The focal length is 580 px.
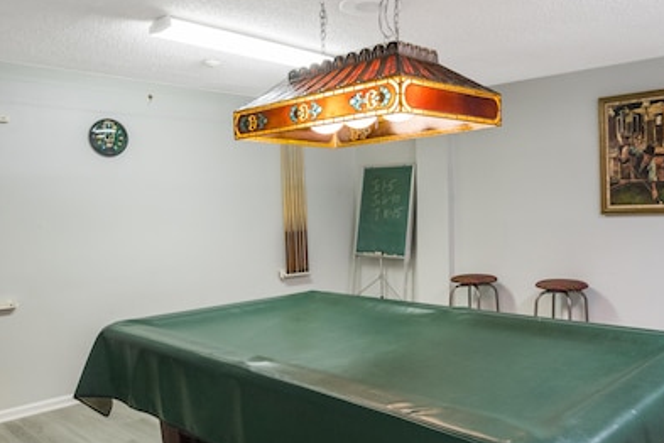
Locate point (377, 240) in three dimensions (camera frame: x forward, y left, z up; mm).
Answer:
(5904, -483, -201)

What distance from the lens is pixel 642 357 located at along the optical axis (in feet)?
6.88

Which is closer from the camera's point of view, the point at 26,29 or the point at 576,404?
the point at 576,404

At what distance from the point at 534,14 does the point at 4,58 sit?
3327 millimetres

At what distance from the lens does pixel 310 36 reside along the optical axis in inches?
137

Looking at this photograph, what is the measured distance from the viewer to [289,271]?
5.78 meters

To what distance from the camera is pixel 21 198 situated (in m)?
4.34

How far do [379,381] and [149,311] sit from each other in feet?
11.0

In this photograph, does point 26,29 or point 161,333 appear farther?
point 26,29

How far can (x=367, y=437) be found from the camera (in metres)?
1.67

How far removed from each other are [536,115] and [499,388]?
3307mm

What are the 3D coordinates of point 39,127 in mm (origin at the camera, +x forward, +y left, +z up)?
(4424, 2002, 647)

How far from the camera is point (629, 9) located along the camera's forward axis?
2.86m

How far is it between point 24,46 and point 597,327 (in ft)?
11.9

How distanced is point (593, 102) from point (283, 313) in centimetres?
283

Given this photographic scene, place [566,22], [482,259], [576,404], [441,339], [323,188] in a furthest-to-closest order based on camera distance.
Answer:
[323,188] → [482,259] → [566,22] → [441,339] → [576,404]

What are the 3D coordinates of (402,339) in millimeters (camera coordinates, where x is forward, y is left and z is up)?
(2670, -337, -548)

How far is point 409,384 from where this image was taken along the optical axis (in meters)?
1.94

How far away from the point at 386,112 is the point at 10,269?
3.24 m

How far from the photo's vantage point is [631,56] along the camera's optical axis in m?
3.82

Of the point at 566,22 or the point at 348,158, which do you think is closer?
the point at 566,22

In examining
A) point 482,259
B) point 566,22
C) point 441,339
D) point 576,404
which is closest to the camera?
point 576,404

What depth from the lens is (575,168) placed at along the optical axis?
4395 mm
